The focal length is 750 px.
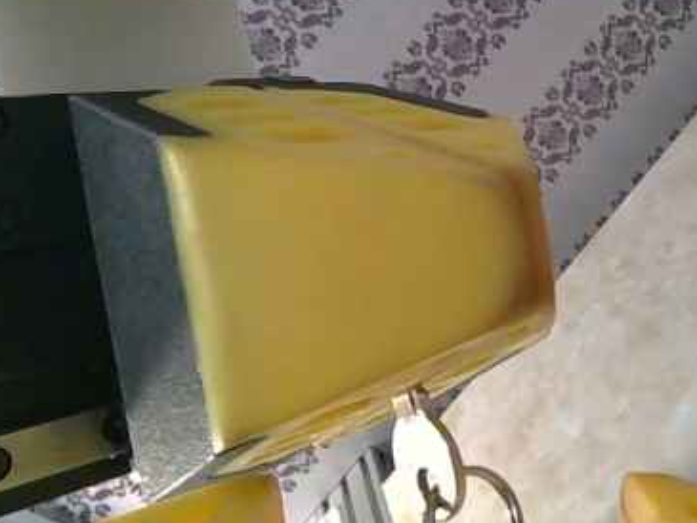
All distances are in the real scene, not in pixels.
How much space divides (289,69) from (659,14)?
0.38 meters

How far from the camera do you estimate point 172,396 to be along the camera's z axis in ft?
0.31

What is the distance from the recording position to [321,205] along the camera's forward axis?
7.8 centimetres

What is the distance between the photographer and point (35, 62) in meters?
0.14

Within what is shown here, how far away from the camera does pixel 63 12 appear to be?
0.14 metres

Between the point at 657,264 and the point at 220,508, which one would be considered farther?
the point at 657,264

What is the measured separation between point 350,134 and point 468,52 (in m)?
0.66

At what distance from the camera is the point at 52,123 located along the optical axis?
0.12 meters

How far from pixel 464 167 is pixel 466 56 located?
2.190 feet

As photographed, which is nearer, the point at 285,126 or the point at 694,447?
the point at 285,126

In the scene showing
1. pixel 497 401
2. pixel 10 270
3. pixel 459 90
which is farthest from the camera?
pixel 459 90

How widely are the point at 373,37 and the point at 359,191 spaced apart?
25.57 inches

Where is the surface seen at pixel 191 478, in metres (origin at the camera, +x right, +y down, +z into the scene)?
(-0.019, 0.026, 0.096)

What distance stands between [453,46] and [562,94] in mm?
122

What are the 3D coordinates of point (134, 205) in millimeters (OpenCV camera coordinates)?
(-25, -7, 94)

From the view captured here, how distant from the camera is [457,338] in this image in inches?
2.97

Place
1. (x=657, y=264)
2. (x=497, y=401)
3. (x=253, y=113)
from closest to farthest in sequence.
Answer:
(x=253, y=113)
(x=657, y=264)
(x=497, y=401)

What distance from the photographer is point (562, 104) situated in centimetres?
72.9

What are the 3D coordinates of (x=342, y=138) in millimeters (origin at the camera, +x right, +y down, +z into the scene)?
(0, -14, 85)

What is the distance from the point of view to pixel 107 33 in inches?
5.56

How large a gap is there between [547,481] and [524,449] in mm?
49

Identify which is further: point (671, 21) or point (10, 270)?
point (671, 21)

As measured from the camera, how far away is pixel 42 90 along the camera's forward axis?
14.3 centimetres
